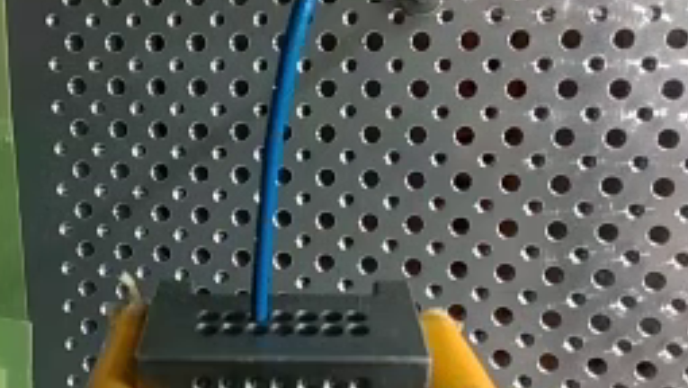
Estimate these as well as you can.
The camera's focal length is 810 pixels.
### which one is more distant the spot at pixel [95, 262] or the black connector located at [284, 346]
spot at pixel [95, 262]

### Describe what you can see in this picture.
A dark block with two rows of holes sits between yellow-orange fingers, with a blue cable running into it, above a metal surface full of round holes and a green strip along the left edge.

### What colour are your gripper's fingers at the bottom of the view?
They are yellow-orange.

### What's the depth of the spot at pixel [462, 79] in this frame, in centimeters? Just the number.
35.3

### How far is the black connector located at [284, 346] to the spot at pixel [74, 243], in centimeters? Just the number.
30.8

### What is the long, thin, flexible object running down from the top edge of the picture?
It looks like a cable or wire.

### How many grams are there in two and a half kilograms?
There are 2,500 grams in two and a half kilograms.

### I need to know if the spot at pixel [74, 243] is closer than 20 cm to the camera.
no

